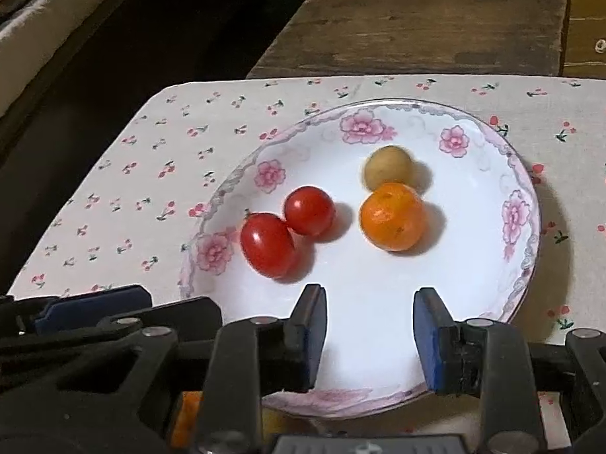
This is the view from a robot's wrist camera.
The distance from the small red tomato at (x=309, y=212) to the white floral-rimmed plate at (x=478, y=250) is 9.2 centimetres.
